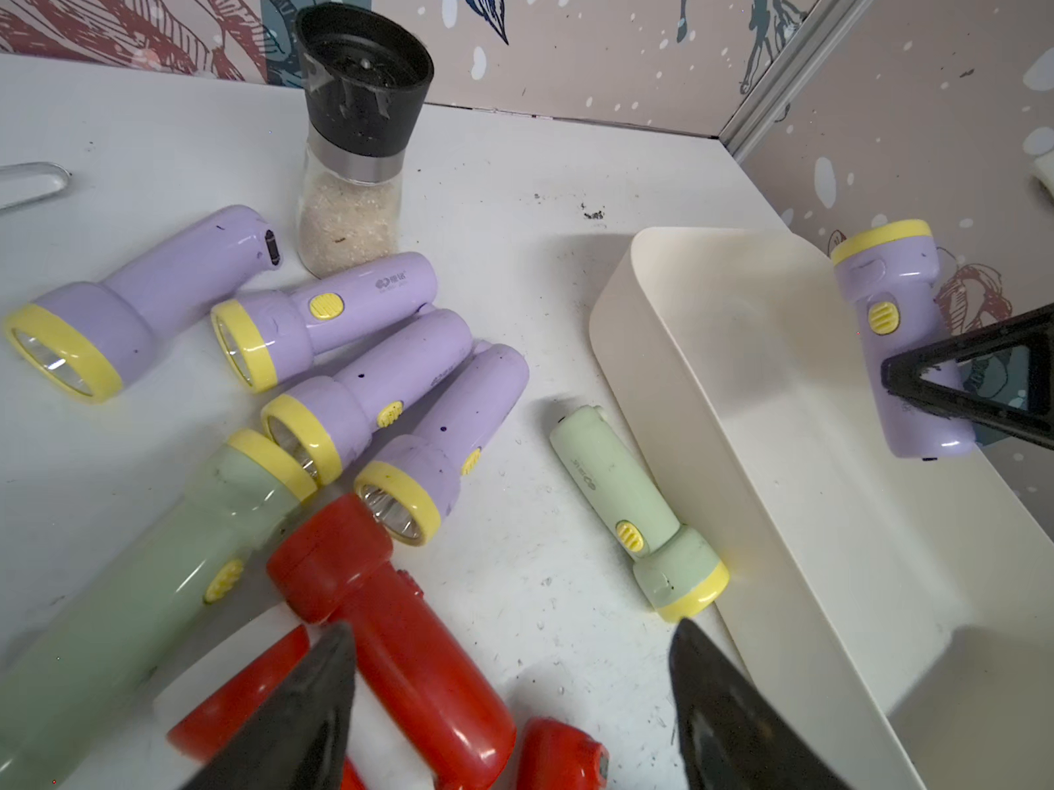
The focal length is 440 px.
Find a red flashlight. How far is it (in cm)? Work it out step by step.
Location: (562, 755)
Edges: (522, 753), (607, 753)
Size in pixels = 607 - 522 = 85 px
Physical size: about 3.6 cm
Distance from the camera = focal length * physical size / size in pixels = 440 * 3.6 / 85 = 18.6 cm
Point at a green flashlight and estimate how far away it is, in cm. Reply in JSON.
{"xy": [680, 571], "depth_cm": 23.5}
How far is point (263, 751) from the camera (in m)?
0.06
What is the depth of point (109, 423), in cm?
20.8
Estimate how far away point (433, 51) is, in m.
0.43
